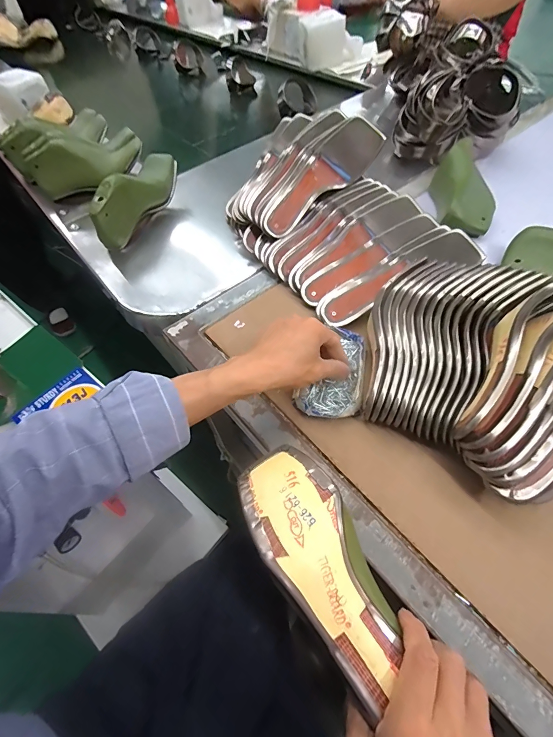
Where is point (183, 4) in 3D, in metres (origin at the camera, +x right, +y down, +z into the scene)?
(-0.378, -1.488, 1.446)

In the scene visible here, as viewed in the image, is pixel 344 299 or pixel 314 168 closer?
pixel 344 299

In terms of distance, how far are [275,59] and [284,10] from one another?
0.421ft

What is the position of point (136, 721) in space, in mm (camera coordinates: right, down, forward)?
(-150, 380, 380)

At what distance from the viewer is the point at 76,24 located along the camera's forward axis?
5.611ft

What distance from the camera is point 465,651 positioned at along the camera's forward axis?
28.6cm

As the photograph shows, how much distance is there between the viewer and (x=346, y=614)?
0.807 ft

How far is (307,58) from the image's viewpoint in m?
1.102

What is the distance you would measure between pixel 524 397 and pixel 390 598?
213 mm

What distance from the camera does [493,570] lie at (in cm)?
32.5

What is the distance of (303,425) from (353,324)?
0.528 feet

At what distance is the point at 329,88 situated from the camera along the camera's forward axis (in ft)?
3.861

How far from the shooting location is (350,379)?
1.409 feet

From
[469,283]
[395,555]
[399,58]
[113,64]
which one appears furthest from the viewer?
[113,64]

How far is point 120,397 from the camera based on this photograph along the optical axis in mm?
295

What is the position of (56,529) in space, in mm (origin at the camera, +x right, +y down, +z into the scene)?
(-179, 132, 289)

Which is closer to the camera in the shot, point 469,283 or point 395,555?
point 395,555

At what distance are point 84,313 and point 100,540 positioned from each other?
1095 millimetres

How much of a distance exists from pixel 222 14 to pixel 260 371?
2.000 meters

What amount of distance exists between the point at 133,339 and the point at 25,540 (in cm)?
129.3

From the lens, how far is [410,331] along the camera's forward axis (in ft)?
1.371

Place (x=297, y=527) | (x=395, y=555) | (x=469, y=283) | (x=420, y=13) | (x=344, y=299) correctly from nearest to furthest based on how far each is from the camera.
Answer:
(x=297, y=527), (x=395, y=555), (x=469, y=283), (x=344, y=299), (x=420, y=13)

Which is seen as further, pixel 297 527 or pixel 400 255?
pixel 400 255
